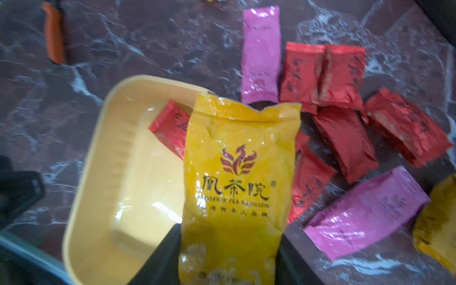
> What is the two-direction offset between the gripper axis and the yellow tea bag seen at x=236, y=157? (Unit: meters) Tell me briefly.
Adjust 0.005 m right and 0.050 m up.
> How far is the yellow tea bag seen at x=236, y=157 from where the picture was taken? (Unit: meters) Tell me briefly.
0.071 m or so.
